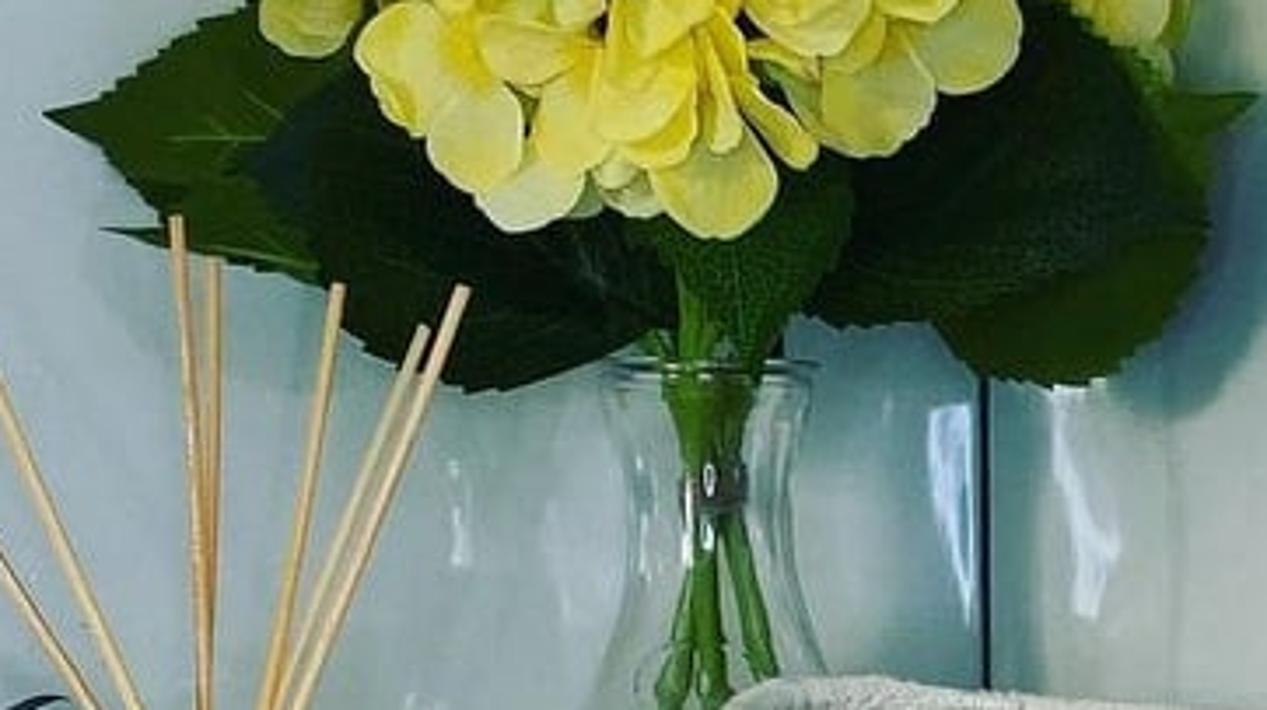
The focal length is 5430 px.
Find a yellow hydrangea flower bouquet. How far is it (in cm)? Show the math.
Location: (698, 29)
Opposite edges: (57, 113), (1170, 19)
Span in the image = sqrt((1170 - 57)^2 + (113 - 19)^2) = 1117 px
Physical span ≈ 29.4 cm
Depth = focal length * physical span / span in the image = 5430 * 29.4 / 1117 = 142.9 cm
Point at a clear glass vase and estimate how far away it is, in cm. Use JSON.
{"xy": [680, 676], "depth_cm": 152.2}
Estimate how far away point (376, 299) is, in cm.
148.9
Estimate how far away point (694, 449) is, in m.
1.50
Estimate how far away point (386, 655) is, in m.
1.59
